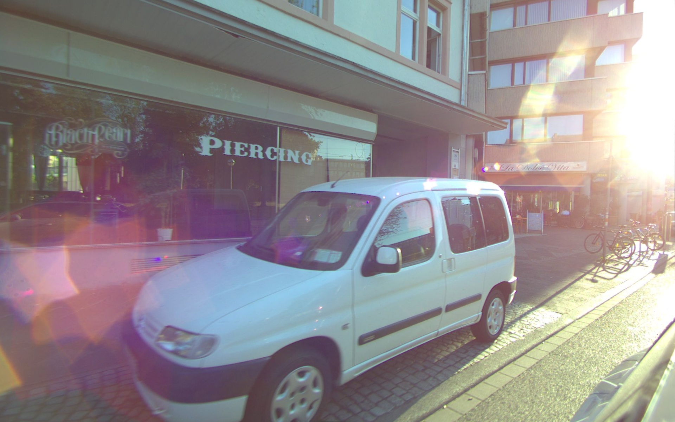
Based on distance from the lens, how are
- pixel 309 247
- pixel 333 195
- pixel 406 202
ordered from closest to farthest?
pixel 406 202, pixel 333 195, pixel 309 247

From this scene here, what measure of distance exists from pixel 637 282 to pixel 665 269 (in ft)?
8.68

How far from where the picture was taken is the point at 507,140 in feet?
82.3

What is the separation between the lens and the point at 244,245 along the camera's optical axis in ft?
10.9

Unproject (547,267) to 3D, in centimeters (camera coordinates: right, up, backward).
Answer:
(512, -140, -833)

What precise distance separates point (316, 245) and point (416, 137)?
9291 millimetres

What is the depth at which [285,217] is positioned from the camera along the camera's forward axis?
3.44 metres

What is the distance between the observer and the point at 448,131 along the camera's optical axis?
36.2ft

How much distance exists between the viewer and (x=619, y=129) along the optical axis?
96.6ft

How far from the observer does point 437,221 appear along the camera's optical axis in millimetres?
3189

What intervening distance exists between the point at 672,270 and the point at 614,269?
1.67 metres

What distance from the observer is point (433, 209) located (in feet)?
10.6

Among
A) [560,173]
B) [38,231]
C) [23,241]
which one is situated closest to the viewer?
[23,241]

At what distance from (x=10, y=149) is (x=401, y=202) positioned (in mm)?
5195

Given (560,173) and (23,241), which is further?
(560,173)

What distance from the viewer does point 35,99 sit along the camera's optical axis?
8.58 meters

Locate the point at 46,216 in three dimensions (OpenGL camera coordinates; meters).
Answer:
(-5.57, -0.18, -6.80)

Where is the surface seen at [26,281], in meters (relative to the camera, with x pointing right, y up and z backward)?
(-4.03, -0.94, -4.58)

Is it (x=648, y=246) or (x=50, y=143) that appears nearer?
(x=50, y=143)

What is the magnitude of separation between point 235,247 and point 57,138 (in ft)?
11.3

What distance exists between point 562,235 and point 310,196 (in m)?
16.7

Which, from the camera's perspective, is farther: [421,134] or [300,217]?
[421,134]

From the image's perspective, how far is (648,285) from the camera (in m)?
7.01
